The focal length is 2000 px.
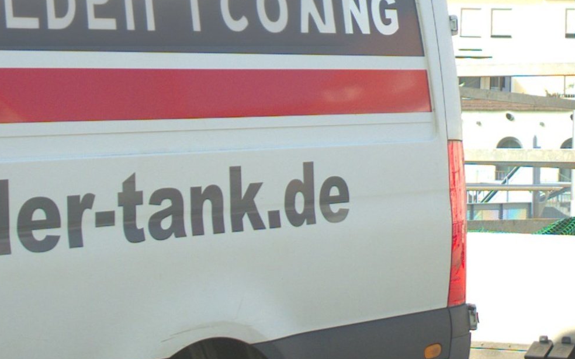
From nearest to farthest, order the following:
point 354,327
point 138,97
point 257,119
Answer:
point 138,97 → point 257,119 → point 354,327

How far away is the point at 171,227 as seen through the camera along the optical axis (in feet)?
18.5

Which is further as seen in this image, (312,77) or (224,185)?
(312,77)

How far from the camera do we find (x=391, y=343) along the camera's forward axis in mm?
6519

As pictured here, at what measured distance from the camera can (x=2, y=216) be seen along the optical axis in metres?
5.12

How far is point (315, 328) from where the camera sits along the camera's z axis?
616 centimetres

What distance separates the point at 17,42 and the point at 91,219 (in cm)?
52

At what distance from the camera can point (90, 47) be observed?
17.8 ft

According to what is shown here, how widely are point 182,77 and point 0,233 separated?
0.89 m

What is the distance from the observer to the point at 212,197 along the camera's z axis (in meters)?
5.81

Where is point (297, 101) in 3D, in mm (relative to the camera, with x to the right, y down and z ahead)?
(32, -238, 6145)

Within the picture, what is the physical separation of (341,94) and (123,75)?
100 centimetres

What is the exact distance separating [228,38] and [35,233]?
103 cm

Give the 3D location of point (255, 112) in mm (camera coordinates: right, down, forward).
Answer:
(-95, -198, 5930)

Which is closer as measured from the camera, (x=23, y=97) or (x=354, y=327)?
(x=23, y=97)

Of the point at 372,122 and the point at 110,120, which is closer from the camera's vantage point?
the point at 110,120

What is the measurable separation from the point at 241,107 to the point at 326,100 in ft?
1.43

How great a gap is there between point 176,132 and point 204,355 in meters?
0.64

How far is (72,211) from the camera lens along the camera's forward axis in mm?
5323

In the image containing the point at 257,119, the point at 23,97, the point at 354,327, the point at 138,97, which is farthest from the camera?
the point at 354,327

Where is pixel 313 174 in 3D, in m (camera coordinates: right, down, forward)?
(0.08, -0.01, 6.19)

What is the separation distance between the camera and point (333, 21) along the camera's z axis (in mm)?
6480

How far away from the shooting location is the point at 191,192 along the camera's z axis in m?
5.70
